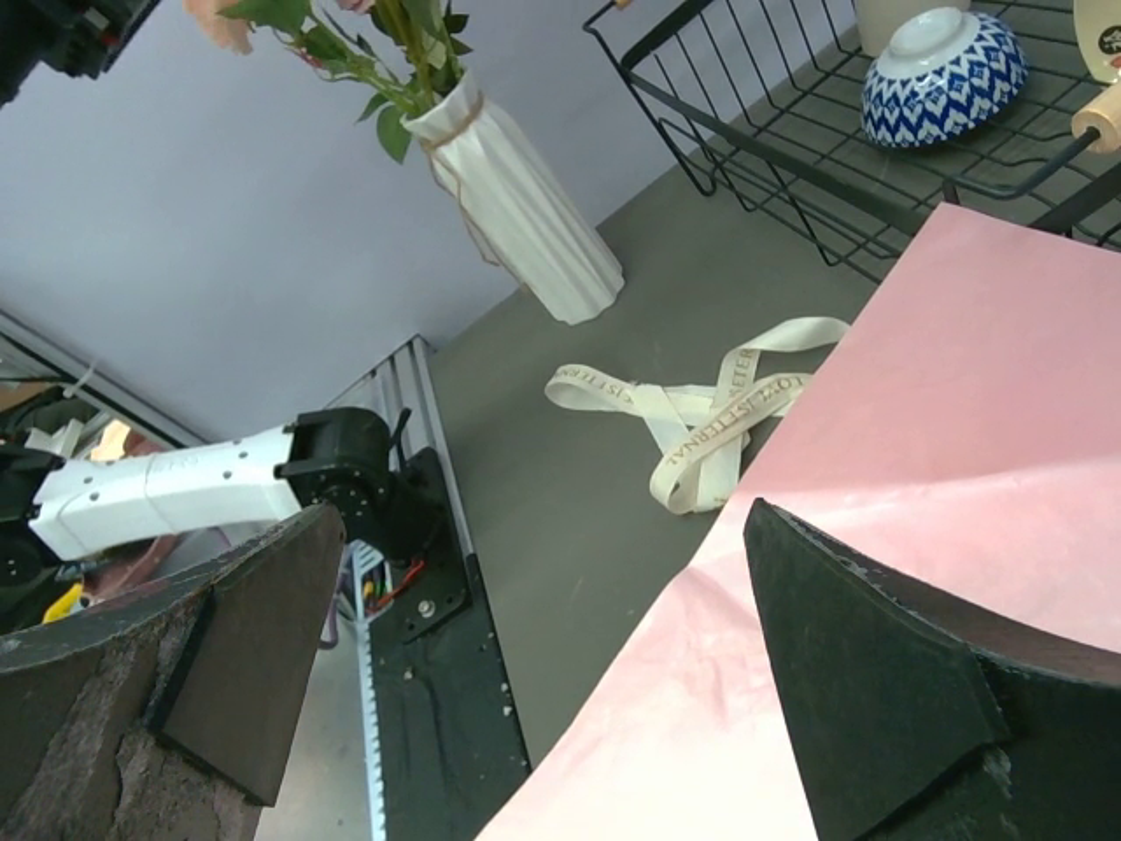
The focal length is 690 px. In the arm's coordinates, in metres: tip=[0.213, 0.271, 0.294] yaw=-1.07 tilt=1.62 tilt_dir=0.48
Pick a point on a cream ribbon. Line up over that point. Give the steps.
Cream ribbon: at (697, 424)
Spot straight below the gripper: (849, 808)
Offset right in the picture ~ -0.037 m
Offset up in the picture ~ 0.262 m
Picture right, in the arm's axes = (cos(yaw), sin(yaw)) = (cos(-1.07), sin(-1.07)) = (0.480, -0.877)
Picture up, in the arm's axes = (-sin(yaw), cos(yaw)) = (0.877, 0.480)
Move = offset right * picture right + offset up * picture up = -0.037 * (0.480, -0.877) + 0.262 * (0.877, 0.480) = (0.212, 0.158) m
New position = tip + move = (0.213, 0.271) + (0.212, 0.158) = (0.425, 0.429) m
Distance to move = sqrt(0.212**2 + 0.158**2) = 0.264 m
Lined up to begin with (within 0.02 m)? 0.264 >= 0.02, so no
